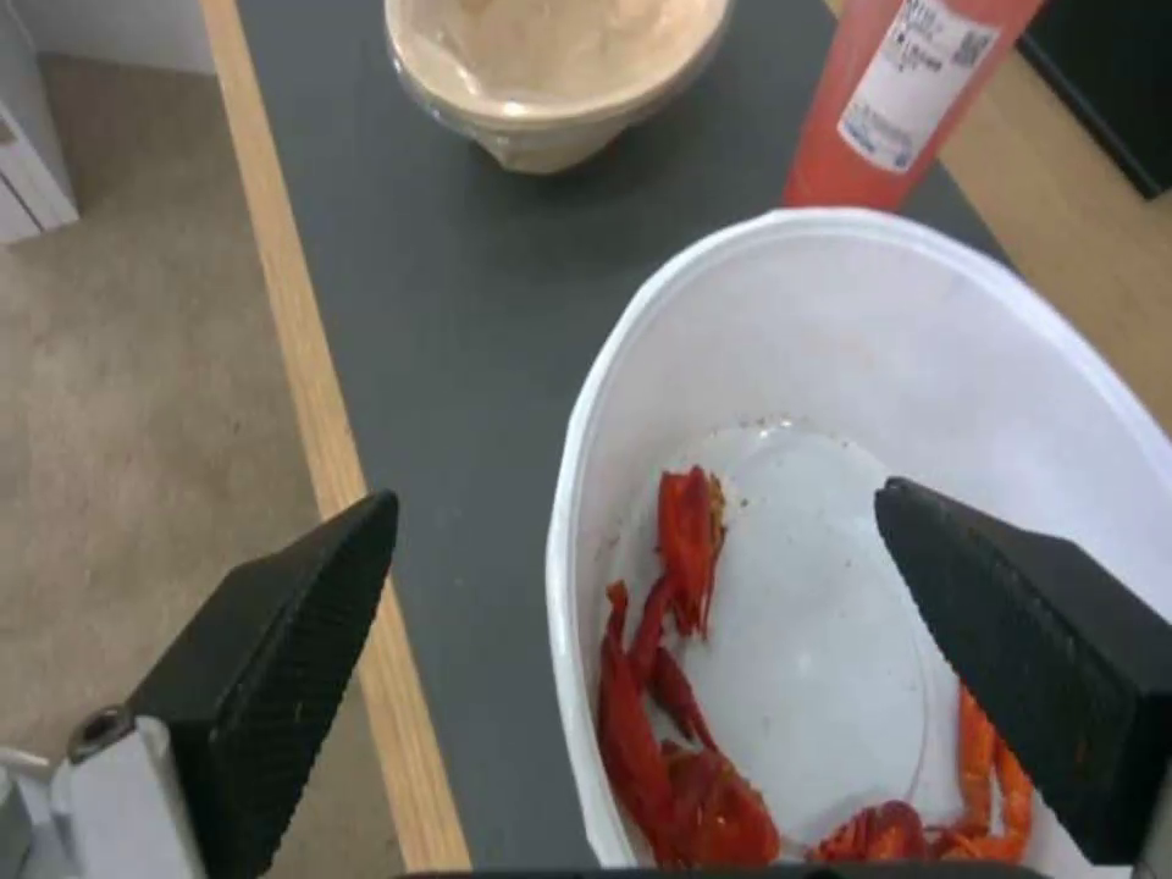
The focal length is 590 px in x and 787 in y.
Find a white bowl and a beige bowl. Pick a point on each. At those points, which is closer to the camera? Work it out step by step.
White bowl: pixel (812, 355), depth ≈ 26.4 cm
Beige bowl: pixel (584, 62), depth ≈ 36.5 cm
Depths: 26.4 < 36.5
Answer: white bowl
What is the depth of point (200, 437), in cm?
104.5
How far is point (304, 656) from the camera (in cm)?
8.5
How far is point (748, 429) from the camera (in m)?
0.291
